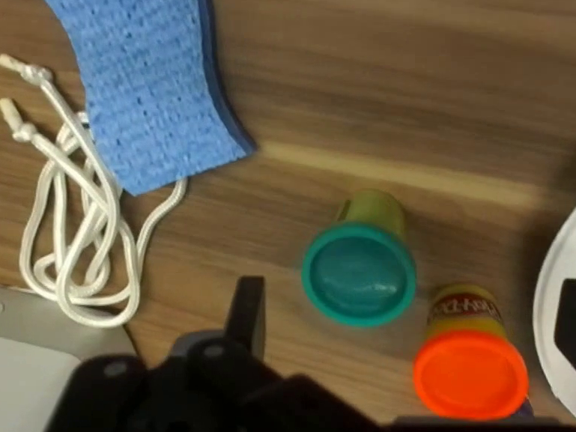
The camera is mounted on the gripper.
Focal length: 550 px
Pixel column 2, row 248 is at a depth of 35.6cm.
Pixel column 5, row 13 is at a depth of 28.2cm.
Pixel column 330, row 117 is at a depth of 26.5cm.
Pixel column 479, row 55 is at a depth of 23.6cm.
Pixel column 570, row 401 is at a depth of 28.1cm.
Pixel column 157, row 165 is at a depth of 26.8cm.
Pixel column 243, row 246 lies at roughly 31.1cm from the camera.
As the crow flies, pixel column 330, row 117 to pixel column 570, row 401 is 19.3cm.
